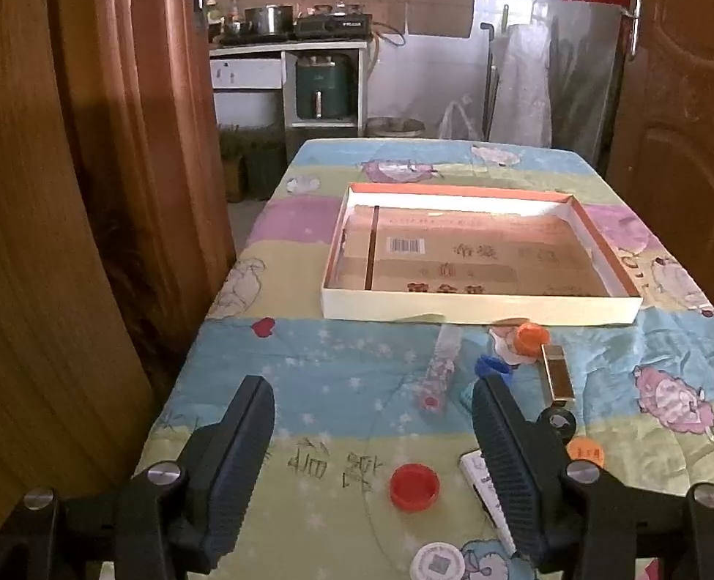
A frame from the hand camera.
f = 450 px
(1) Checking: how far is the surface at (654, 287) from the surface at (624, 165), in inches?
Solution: About 34.5 in apart.
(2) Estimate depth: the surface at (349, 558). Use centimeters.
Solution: I'd estimate 22.7 cm.
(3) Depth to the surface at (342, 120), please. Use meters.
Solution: Approximately 1.881 m.
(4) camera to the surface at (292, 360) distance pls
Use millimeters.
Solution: Roughly 357 mm.
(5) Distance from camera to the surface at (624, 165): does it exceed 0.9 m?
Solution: yes
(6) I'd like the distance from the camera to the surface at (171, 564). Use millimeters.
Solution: About 57 mm.
